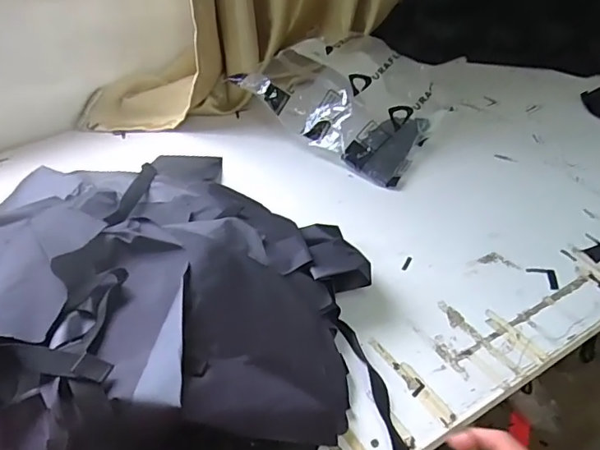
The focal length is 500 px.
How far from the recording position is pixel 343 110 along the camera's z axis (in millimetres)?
823

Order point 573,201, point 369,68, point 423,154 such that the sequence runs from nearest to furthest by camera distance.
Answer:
point 573,201
point 423,154
point 369,68

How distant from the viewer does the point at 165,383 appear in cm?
41.3

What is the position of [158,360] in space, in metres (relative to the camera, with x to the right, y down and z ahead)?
(-0.122, 0.117, 0.434)

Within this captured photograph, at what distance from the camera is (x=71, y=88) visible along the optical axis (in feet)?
3.223

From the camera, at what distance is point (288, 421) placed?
480mm

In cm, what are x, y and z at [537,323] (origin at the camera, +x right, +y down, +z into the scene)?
(27.1, 11.3, 57.5)

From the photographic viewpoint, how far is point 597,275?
2.041 ft

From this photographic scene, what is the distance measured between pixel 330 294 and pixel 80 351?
26.6cm

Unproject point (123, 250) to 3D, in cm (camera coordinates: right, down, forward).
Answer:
(-19.5, 2.8, 55.5)

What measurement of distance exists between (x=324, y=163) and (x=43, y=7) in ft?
1.892

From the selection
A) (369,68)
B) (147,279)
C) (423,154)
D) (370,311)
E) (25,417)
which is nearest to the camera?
(25,417)

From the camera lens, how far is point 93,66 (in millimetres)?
974

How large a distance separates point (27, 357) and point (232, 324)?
0.606 feet

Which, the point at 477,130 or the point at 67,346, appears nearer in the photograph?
the point at 67,346

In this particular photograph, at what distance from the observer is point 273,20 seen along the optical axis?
96.2 cm

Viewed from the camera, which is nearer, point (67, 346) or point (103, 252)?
point (67, 346)

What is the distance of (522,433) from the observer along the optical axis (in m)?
1.054

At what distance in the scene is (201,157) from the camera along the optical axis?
897 mm

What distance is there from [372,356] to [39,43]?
82.4 cm

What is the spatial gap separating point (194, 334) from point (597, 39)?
43.60 inches

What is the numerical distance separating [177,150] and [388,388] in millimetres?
583

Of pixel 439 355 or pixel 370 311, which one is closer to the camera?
pixel 439 355
